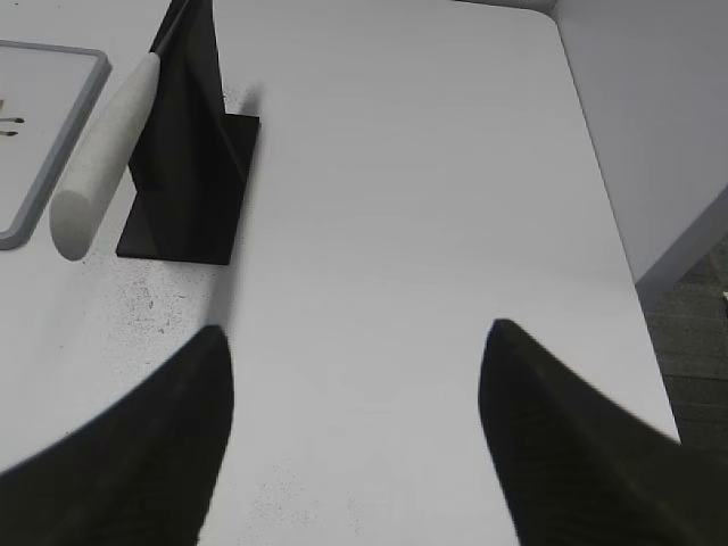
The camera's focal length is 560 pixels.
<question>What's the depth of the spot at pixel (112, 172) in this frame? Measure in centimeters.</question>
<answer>25.4 centimeters</answer>
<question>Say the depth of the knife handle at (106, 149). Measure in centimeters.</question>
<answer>25.4 centimeters</answer>
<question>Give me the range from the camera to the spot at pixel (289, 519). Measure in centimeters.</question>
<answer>30.6 centimeters</answer>
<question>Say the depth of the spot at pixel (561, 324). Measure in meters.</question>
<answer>0.396 meters</answer>
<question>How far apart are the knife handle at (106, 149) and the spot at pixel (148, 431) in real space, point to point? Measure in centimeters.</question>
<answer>20.9 centimeters</answer>
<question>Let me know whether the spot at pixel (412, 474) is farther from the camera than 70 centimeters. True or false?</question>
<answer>false</answer>
